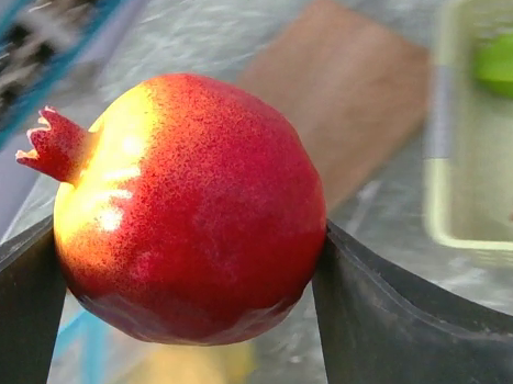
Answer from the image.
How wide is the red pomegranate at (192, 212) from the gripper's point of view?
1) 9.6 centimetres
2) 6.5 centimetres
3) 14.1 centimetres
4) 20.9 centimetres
2
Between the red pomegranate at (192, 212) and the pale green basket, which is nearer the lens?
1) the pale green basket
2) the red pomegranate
2
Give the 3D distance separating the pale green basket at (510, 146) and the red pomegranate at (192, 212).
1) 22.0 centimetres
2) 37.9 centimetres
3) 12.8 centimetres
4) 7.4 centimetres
2
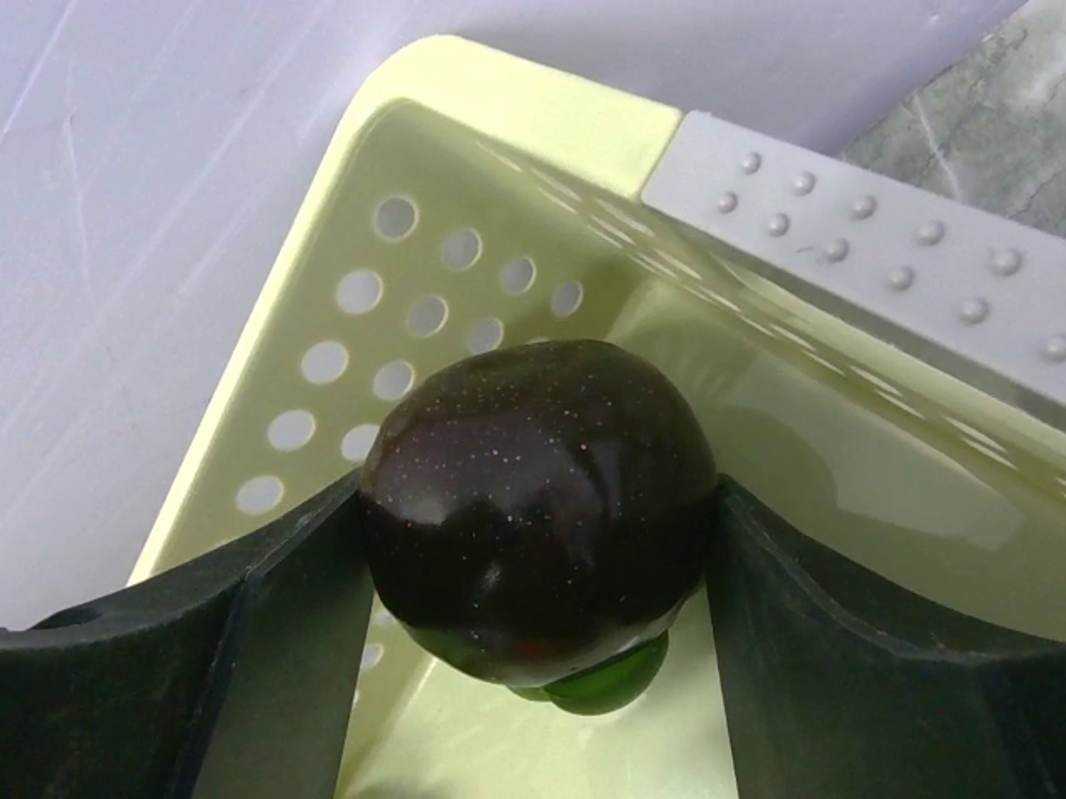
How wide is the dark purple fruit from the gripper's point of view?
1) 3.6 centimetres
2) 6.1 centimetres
2
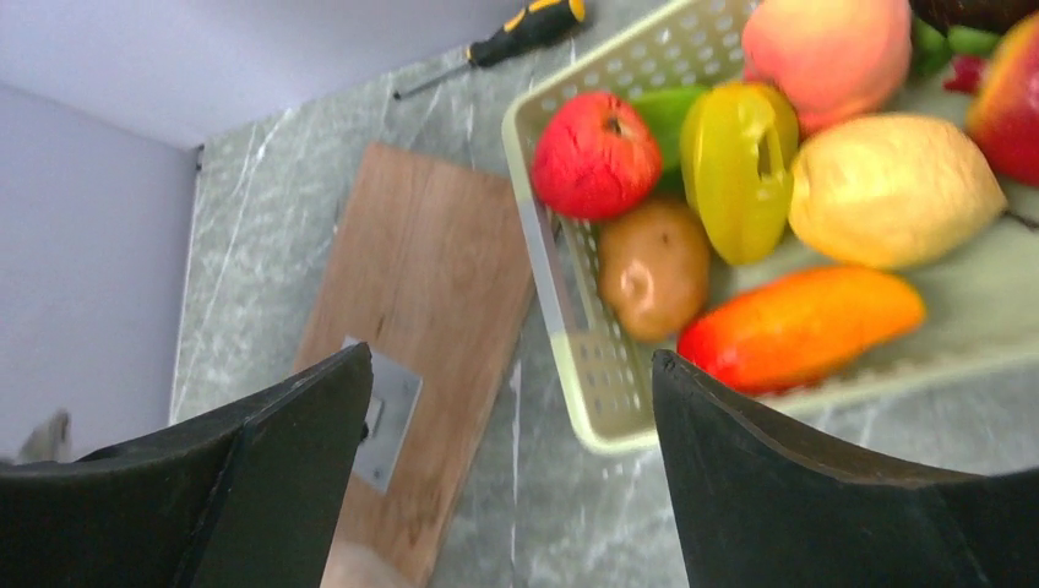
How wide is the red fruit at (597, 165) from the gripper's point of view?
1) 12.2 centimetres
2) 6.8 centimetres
2
